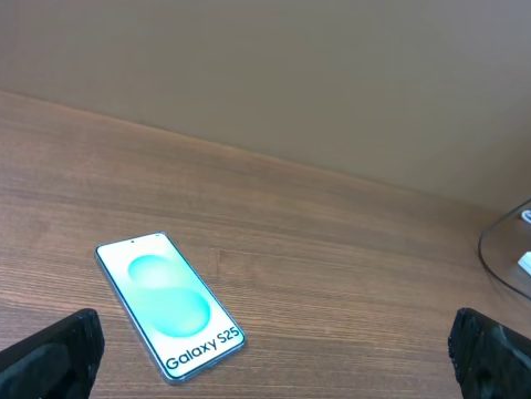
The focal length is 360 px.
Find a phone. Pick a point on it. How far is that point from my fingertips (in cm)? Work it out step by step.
Where the fingertips would meet: pixel (275, 327), depth ≈ 9.5 cm
Phone: pixel (191, 333), depth ≈ 27.8 cm
Ahead = object depth − fingertip depth = 27.8 − 9.5 = 18.3 cm
Right of the fingertips ≈ -6.7 cm
Down from the fingertips ≈ 6.9 cm
Straight-line distance = √(ahead² + right² + down²) = √(18.3² + (-6.7)² + 6.9²) = 20.7 cm
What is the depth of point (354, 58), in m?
0.58
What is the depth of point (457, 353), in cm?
9.3
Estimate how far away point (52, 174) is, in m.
0.40
